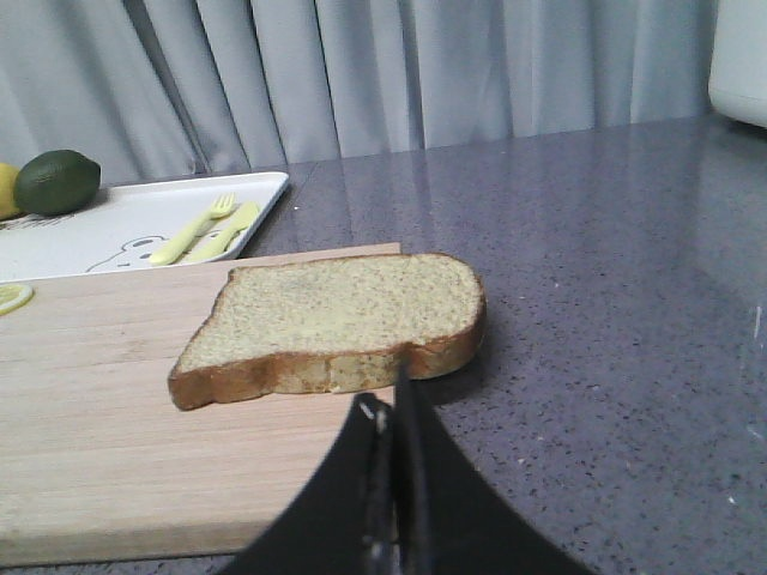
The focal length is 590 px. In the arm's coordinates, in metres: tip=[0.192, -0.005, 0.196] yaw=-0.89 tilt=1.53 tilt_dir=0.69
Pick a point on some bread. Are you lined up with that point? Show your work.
Bread: at (337, 321)
Spot straight below the gripper: below the image
Gap right in the image ≈ -0.032 m
Gap up in the image ≈ 0.152 m
Image right, in the arm's axes = (cos(yaw), sin(yaw)) = (cos(-0.89), sin(-0.89)) = (0.629, -0.777)
Image up, in the arm's axes = (-sin(yaw), cos(yaw)) = (0.777, 0.629)
Move = gap right × image right + gap up × image up = -0.032 × (0.629, -0.777) + 0.152 × (0.777, 0.629) = (0.098, 0.120) m
Goal = tip + move = (0.192, -0.005) + (0.098, 0.120) = (0.290, 0.115) m
Length of the move = √(0.098² + 0.120²) = 0.155 m
Lined up (within 0.02 m)? 0.155 ≥ 0.02, so no
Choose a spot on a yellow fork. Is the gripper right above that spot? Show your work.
Yellow fork: at (193, 229)
Spot straight below the gripper: below the image
Gap right in the image ≈ -0.181 m
Gap up in the image ≈ 0.394 m
Image right, in the arm's axes = (cos(yaw), sin(yaw)) = (cos(-0.89), sin(-0.89)) = (0.629, -0.777)
Image up, in the arm's axes = (-sin(yaw), cos(yaw)) = (0.777, 0.629)
Move = gap right × image right + gap up × image up = -0.181 × (0.629, -0.777) + 0.394 × (0.777, 0.629) = (0.192, 0.388) m
Goal = tip + move = (0.192, -0.005) + (0.192, 0.388) = (0.384, 0.383) m
Length of the move = √(0.192² + 0.388²) = 0.433 m
Lined up (within 0.02 m)? 0.433 ≥ 0.02, so no
